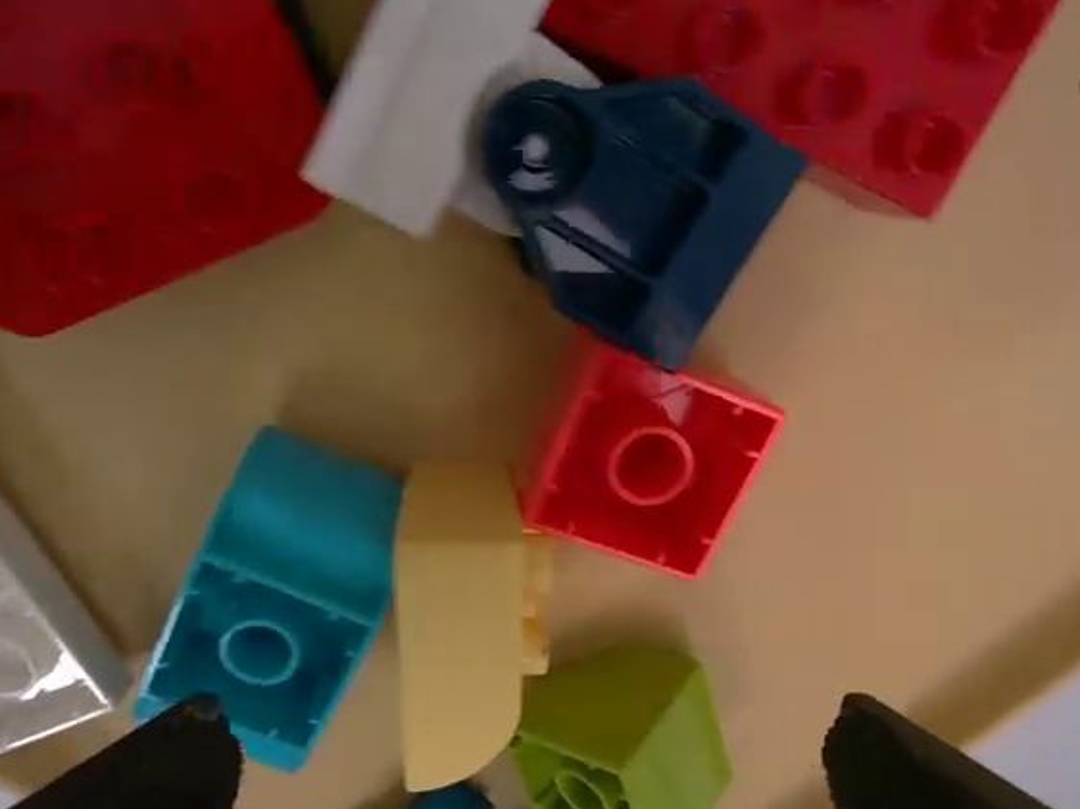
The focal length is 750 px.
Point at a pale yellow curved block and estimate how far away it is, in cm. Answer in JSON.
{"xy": [458, 621], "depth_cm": 11.7}
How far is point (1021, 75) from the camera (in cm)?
12.1
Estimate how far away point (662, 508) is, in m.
0.128
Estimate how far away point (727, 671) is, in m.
0.160
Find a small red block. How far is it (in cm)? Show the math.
Pixel: (654, 469)
Endpoints: (553, 429), (744, 493)
Size in pixels = sqrt((744 - 553)^2 + (493 - 429)^2) = 201 px
Actual size: about 3.3 cm
Depth = focal length * actual size / size in pixels = 750 * 3.3 / 201 = 12.3 cm
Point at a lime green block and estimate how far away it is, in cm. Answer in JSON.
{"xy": [635, 748], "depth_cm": 13.6}
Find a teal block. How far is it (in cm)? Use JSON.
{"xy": [270, 600], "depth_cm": 13.0}
